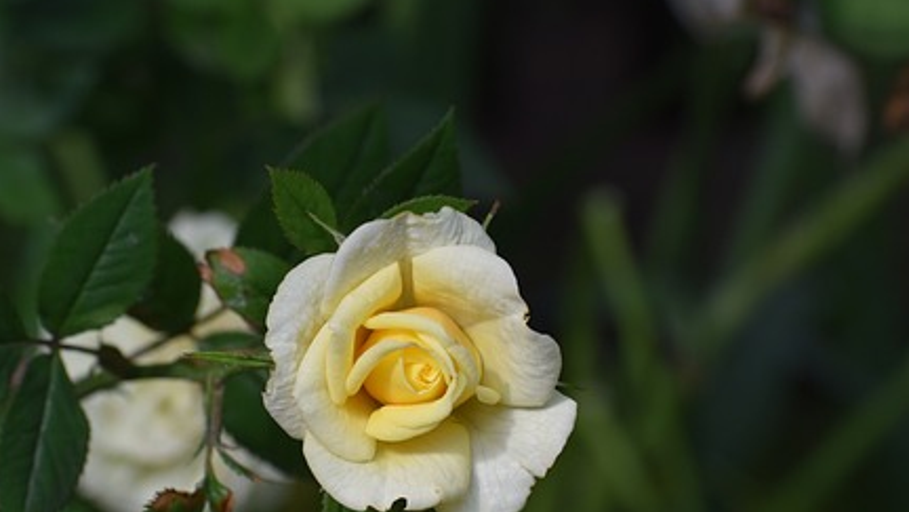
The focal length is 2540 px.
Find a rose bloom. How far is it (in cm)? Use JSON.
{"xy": [417, 371], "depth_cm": 37.6}
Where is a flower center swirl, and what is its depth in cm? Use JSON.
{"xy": [413, 371], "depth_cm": 37.6}
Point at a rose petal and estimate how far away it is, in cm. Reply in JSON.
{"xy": [293, 338], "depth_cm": 36.7}
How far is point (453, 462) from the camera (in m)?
0.376
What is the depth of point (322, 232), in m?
0.387
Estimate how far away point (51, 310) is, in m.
0.426
